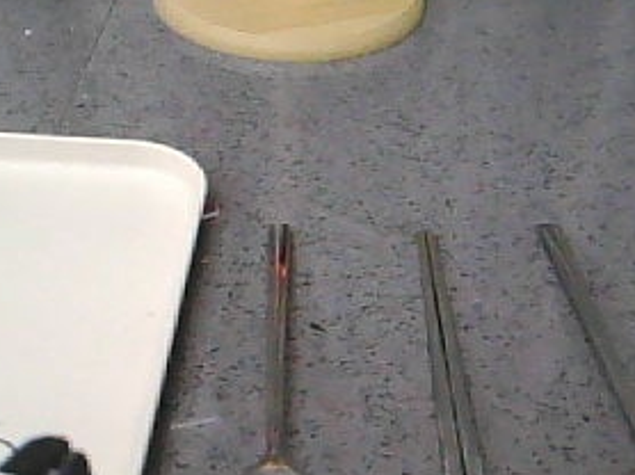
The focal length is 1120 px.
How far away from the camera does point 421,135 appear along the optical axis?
0.516 metres

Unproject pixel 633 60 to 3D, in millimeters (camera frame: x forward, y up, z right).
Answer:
(583, 93, 166)

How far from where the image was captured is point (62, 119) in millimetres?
516

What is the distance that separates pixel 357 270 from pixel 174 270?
0.070m

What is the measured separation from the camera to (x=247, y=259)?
0.439m

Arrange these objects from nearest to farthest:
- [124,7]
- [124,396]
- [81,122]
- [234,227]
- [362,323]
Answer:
[124,396] < [362,323] < [234,227] < [81,122] < [124,7]

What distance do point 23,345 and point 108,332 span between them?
2.9 cm

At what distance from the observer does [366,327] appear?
1.338 feet

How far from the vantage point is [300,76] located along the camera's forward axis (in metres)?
0.558

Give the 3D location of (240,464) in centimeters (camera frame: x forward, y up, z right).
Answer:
(35.6, -7.1, -2.4)

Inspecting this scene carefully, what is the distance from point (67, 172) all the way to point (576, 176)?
0.721 feet

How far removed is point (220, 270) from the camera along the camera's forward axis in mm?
432

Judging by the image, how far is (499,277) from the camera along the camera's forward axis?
0.434 metres

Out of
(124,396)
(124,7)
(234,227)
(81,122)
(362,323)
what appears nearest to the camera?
(124,396)

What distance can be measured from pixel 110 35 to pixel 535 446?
330mm

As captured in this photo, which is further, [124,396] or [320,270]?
[320,270]

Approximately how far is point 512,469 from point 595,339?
69 mm

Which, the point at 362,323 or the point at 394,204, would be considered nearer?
the point at 362,323

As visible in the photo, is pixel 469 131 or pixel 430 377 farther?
pixel 469 131

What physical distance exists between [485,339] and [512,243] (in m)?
0.061

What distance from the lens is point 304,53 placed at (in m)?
0.567

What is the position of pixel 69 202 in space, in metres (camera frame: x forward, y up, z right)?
(0.461, 0.015, -0.101)

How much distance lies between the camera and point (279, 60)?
568 mm
